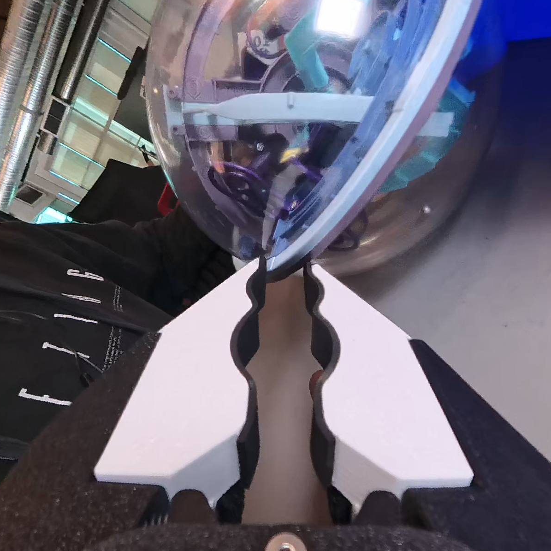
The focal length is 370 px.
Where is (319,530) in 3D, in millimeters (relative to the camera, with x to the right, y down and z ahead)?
(7, 36, 50)

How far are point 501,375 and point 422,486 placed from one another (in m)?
0.091

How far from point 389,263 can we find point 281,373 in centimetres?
10.9

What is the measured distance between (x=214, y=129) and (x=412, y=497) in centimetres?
12.8

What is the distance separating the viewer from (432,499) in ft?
0.187

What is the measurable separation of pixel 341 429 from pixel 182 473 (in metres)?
0.030

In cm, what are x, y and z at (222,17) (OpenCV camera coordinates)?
(-1.8, -8.9, 13.7)

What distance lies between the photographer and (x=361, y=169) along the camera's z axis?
0.114 meters

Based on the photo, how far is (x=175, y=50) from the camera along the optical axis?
0.476 ft

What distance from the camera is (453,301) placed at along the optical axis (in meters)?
0.162

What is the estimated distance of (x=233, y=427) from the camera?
70mm

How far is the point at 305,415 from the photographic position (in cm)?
21.5

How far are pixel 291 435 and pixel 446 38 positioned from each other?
20.1 centimetres

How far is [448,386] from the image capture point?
0.078 meters

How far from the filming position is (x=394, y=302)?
194mm

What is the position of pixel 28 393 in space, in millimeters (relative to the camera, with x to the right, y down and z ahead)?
(-197, 97, 301)

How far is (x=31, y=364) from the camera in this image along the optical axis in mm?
316
